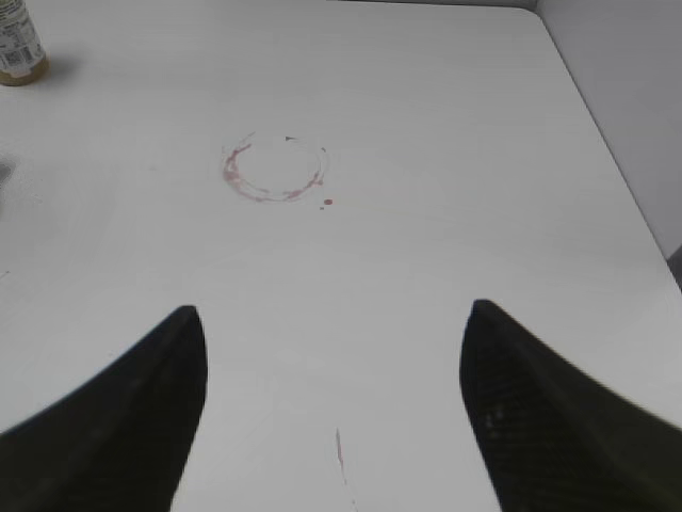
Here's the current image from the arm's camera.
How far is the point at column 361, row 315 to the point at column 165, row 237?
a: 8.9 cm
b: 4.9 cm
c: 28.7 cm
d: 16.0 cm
d

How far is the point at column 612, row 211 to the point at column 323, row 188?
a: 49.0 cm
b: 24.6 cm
b

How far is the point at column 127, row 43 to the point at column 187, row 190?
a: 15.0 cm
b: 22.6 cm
b

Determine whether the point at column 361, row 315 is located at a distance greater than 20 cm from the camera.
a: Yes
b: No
a

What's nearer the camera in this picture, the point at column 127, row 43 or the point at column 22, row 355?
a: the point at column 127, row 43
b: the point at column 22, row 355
b

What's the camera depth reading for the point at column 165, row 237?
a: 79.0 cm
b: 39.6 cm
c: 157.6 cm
b

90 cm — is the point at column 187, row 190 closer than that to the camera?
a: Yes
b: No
a

